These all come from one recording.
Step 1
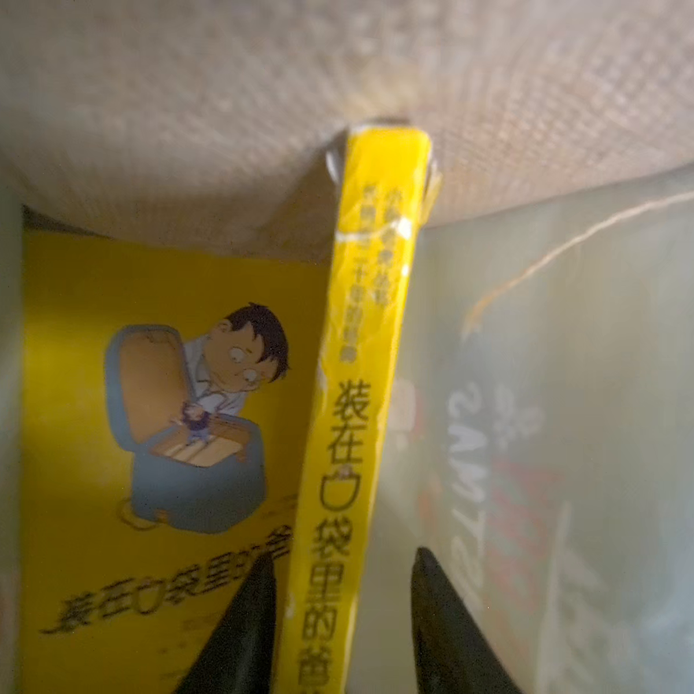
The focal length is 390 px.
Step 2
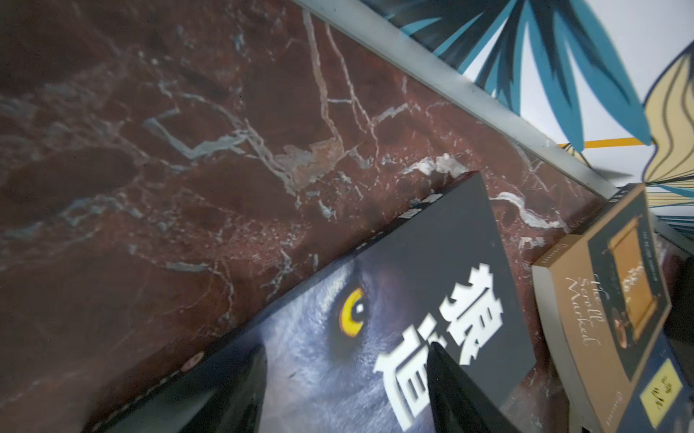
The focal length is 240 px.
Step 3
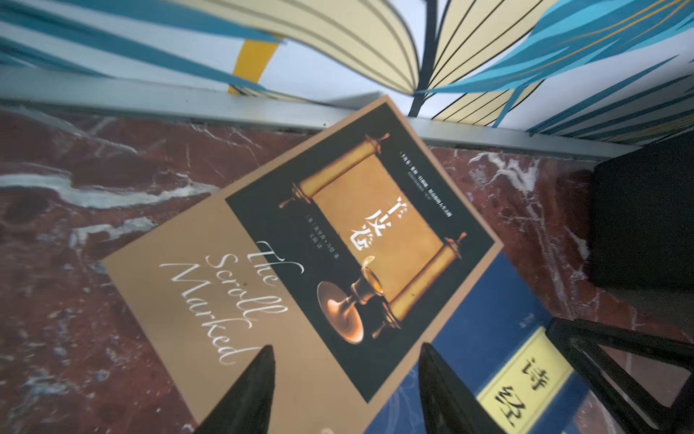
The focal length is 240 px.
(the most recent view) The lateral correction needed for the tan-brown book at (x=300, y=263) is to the left.
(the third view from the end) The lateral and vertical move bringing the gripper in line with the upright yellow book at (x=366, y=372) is 0.004 m right and 0.054 m up.
